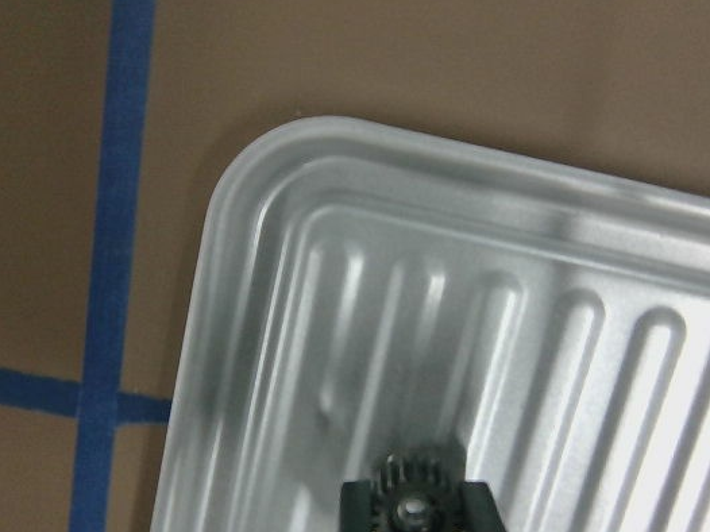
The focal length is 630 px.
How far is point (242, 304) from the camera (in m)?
0.153
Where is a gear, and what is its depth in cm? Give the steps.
Pixel: (415, 494)
Opposite edges: (373, 505), (459, 505)
Span in pixels = 459 − 373 = 86 px
True span ≈ 2.0 cm
Distance from the camera = focal length × true span / span in pixels = 630 × 2.0 / 86 = 14.7 cm
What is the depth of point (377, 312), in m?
0.154
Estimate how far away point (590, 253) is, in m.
0.149
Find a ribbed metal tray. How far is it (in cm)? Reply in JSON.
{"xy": [406, 289], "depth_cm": 15.3}
